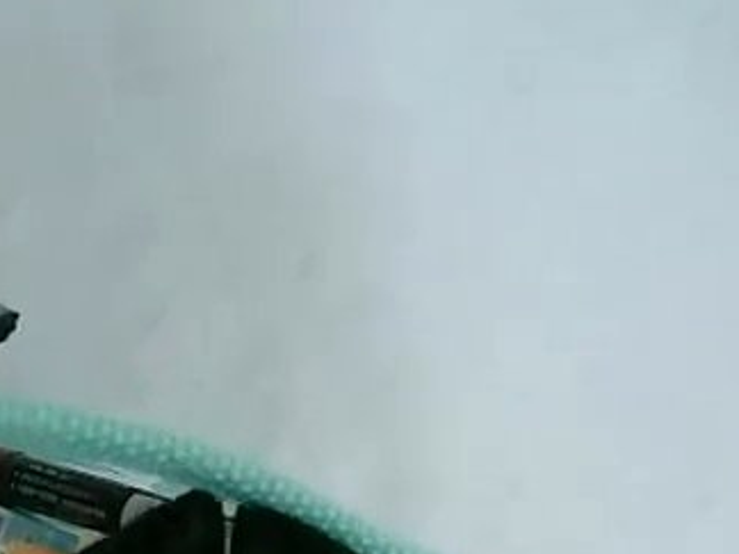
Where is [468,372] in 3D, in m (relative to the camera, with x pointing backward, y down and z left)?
(-0.306, 0.028, -0.029)

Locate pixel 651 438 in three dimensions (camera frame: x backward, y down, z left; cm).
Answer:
(-32.0, 4.9, -8.5)

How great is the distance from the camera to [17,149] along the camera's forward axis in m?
0.28

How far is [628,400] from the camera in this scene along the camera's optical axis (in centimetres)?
31.9

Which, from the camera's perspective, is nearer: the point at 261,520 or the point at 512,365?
the point at 261,520

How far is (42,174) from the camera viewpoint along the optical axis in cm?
28.2

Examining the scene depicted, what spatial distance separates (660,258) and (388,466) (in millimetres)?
107

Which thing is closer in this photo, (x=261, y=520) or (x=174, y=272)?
(x=261, y=520)

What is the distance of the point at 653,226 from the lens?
1.078 feet

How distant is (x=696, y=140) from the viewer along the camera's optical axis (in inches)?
13.23

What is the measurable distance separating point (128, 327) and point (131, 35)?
8.3 centimetres

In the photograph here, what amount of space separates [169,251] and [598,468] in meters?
0.14

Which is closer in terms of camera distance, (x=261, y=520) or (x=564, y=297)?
(x=261, y=520)

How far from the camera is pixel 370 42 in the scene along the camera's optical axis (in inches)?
12.28

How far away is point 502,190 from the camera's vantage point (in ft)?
1.04

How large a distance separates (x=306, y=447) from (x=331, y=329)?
3.5cm

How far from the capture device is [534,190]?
0.32 meters
